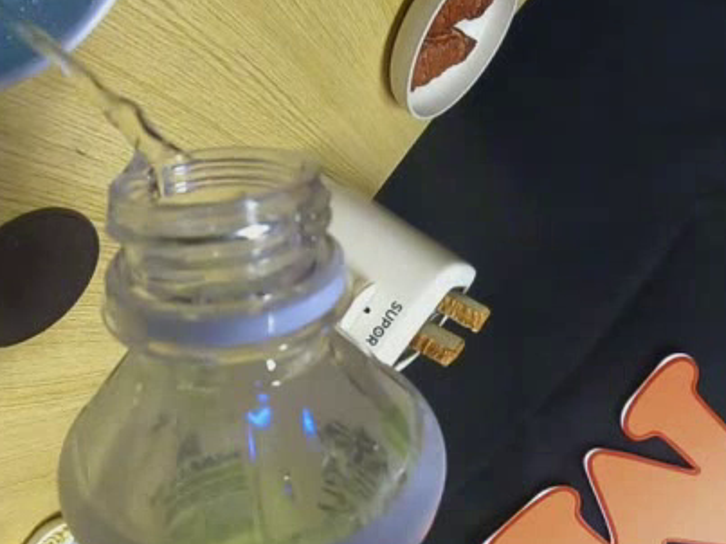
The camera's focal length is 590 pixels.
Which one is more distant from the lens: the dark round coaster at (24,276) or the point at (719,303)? The point at (719,303)
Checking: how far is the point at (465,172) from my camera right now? Approximately 69.7 centimeters
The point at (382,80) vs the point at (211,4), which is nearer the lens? The point at (211,4)
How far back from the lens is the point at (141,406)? Approximately 7.4 centimeters
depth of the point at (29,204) Approximately 29.5 centimeters
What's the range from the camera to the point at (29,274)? Approximately 32.6 centimeters
